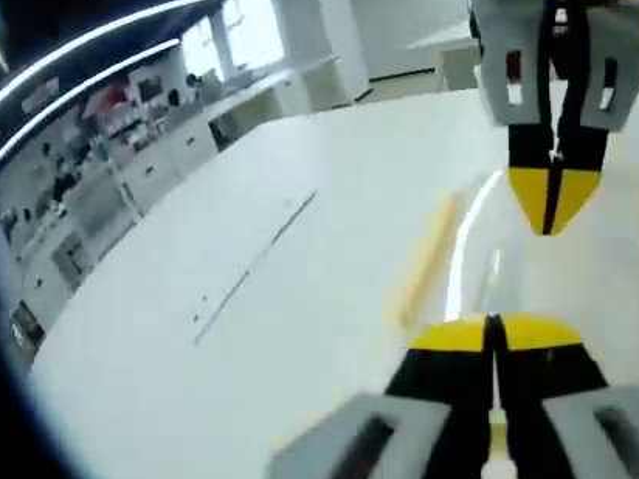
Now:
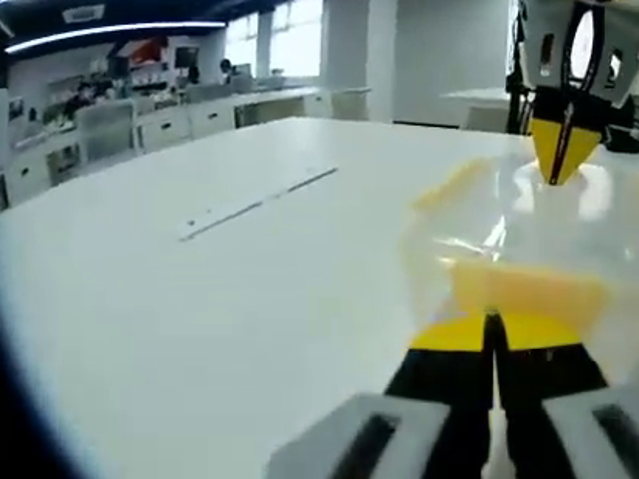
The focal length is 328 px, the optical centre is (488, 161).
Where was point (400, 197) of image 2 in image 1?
[388, 219]
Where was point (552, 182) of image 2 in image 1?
[546, 233]
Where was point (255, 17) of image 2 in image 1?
[205, 22]
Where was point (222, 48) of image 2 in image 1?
[182, 65]
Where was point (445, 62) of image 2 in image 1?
[406, 7]
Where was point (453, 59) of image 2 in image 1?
[413, 2]
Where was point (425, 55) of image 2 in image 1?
[384, 4]
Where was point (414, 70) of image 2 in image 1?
[377, 22]
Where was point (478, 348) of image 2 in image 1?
on the gripper
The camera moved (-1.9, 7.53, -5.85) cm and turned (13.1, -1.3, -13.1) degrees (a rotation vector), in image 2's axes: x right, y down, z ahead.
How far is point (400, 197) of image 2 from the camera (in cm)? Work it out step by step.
In image 1: (388, 219)
Lens distortion: small
Corrected for the turn = (388, 219) rotated by (-13.1, 1.3, 13.1) degrees = (370, 274)
Parallax in y = 274 - 197 = 77 px
Pixels from centre = 274 - 161 = 113 px
Depth = (focal length · move down - pixels from centre · move ahead) / parallax = (328 · 7.53 - 113 · (-5.85)) / 77 = (2469.84 - (-661.05)) / 77 = 3130.89 / 77 = 40.7 cm
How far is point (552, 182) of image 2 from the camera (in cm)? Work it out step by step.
In image 1: (546, 233)
Lens distortion: small
Corrected for the turn = (546, 233) rotated by (-13.1, 1.3, 13.1) degrees = (530, 331)
Parallax in y = 331 - 182 = 149 px
Pixels from centre = 331 - 161 = 170 px
Depth = (focal length · move down - pixels from centre · move ahead) / parallax = (328 · 7.53 - 170 · (-5.85)) / 149 = (2469.84 - (-994.5)) / 149 = 3464.34 / 149 = 23.3 cm
